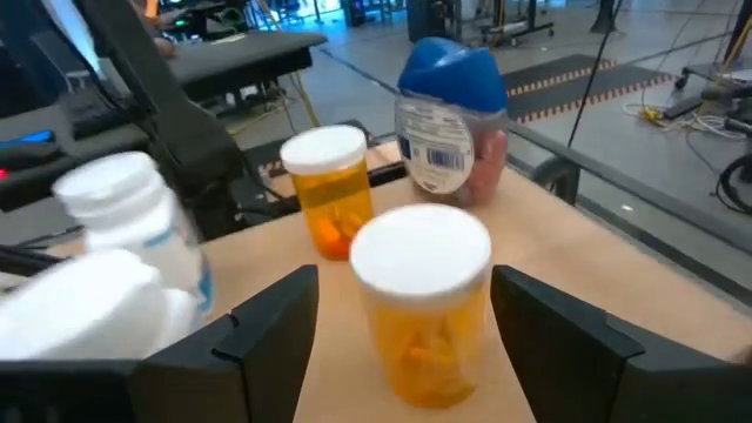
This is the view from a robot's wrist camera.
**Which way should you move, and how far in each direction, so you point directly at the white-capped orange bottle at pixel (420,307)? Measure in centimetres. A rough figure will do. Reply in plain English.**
That's 0 centimetres to the right and 1 centimetre down.

